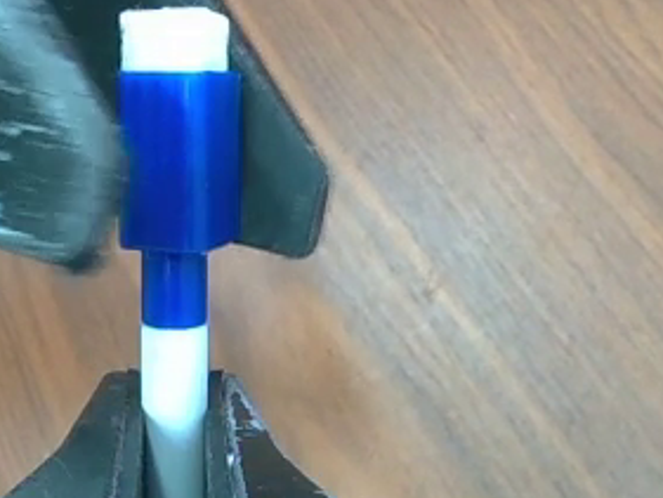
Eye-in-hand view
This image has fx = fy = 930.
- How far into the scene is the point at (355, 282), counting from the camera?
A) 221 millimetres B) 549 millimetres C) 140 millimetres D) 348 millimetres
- D
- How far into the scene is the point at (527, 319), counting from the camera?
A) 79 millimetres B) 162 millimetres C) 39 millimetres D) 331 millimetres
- D
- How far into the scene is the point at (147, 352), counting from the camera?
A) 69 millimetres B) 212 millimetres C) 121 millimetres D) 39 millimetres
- C
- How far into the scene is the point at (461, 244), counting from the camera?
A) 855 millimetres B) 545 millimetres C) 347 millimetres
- C
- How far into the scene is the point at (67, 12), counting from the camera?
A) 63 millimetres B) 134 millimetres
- B
